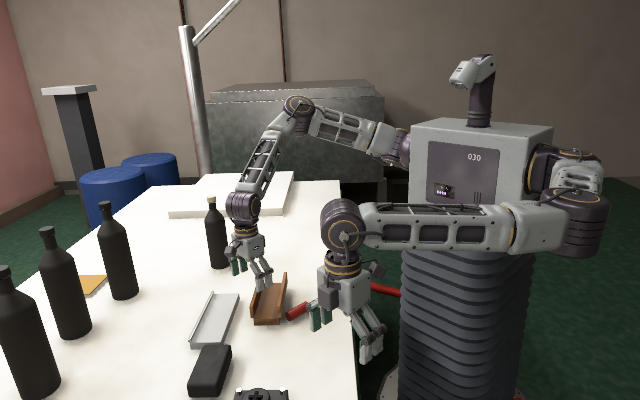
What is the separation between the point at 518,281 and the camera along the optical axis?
4.033 ft

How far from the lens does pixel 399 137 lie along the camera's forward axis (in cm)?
128.7

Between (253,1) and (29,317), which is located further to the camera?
(253,1)

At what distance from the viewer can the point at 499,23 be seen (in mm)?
4294

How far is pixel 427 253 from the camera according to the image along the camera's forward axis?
1.163 meters

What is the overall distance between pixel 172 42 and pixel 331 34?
1759 mm

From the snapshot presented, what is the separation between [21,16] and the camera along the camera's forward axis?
4.368 metres

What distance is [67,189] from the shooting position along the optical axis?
4.992 m

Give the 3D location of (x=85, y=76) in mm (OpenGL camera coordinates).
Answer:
(-2678, 1410, -4570)

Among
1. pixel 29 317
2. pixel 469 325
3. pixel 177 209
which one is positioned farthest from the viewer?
pixel 177 209

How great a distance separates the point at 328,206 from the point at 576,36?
4916mm

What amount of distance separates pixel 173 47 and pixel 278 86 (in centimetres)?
161.8

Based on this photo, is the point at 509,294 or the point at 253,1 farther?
the point at 253,1

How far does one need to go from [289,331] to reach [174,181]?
3.134m

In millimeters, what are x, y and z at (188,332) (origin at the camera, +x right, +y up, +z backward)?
(-353, -355, -1073)

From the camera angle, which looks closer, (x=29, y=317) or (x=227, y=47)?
(x=29, y=317)

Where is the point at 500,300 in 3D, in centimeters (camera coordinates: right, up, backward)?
(51.7, -28.8, -114.6)

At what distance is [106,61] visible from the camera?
4.510m

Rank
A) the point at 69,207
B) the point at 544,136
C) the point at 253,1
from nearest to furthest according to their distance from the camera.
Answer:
the point at 544,136, the point at 253,1, the point at 69,207

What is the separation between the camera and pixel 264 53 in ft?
14.588

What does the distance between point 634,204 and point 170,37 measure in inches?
202.87

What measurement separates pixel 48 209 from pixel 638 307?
5.516 metres

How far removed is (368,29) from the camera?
434.1 cm
